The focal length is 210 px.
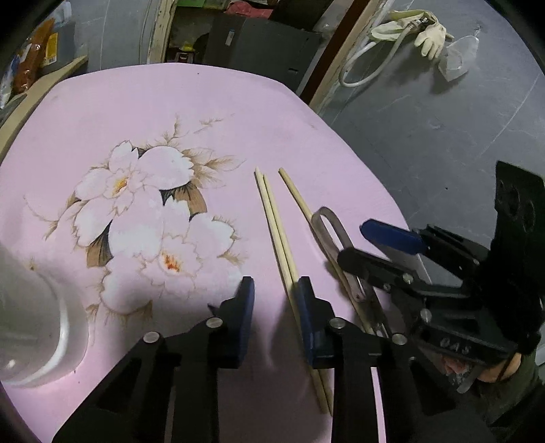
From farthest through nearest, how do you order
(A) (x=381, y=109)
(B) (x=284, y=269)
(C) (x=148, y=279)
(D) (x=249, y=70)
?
(D) (x=249, y=70)
(A) (x=381, y=109)
(B) (x=284, y=269)
(C) (x=148, y=279)

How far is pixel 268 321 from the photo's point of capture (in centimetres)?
11.3

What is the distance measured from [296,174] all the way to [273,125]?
3.26 inches

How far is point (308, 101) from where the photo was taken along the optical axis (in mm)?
847

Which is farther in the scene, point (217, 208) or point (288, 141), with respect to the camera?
point (288, 141)

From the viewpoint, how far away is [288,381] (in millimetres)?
96

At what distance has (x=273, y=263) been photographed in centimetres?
13.5

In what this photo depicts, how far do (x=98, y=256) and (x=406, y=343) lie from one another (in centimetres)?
16.0

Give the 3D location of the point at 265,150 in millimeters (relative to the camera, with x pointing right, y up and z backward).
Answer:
(-8, 77, -192)

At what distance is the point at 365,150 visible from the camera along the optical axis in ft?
2.618

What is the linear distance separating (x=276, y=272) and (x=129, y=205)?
0.353 ft

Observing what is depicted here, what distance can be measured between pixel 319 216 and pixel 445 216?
27.10 inches

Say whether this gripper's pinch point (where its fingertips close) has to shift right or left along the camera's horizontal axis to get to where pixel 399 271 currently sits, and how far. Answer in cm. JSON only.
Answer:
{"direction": "right", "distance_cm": 7.6}

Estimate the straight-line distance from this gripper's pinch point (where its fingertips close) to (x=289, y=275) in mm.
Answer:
12

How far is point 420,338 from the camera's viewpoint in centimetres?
7.3

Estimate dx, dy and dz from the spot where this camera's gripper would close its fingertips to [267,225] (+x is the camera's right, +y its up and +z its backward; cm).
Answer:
(-0.4, 3.8, -1.8)

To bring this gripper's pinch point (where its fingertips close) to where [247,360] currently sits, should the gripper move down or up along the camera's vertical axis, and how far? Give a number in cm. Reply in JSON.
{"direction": "down", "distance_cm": 3.5}

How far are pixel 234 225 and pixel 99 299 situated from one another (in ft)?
0.326

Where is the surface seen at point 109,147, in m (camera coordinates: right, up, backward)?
(-0.140, 0.070, -0.128)

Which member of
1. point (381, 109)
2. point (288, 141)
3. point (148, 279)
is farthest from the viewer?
point (381, 109)

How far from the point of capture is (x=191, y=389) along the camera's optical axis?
0.045m

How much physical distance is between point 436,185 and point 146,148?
2.636ft

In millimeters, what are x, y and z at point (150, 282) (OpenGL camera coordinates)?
(-67, -28, -96)

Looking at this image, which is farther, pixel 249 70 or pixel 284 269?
pixel 249 70

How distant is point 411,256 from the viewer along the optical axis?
0.149m

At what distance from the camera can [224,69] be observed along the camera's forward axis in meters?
0.283
